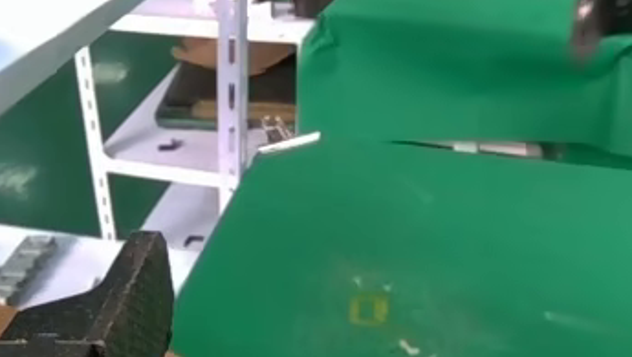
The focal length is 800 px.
d_depth(the spot at pixel column 411, row 240, the spot at pixel column 143, row 345) (cm): 59
lens-to-spot at pixel column 154, row 130 distance (cm): 162
distance the spot at pixel column 411, row 240 to the spot at pixel column 143, row 345 (cm): 60
the spot at pixel column 414, row 136 vs the spot at pixel column 174, row 112 farther: spot at pixel column 174, row 112
the spot at pixel column 255, row 2 depth (from camera) (cm): 151
the spot at pixel column 554, row 205 depth estimate (cm): 78
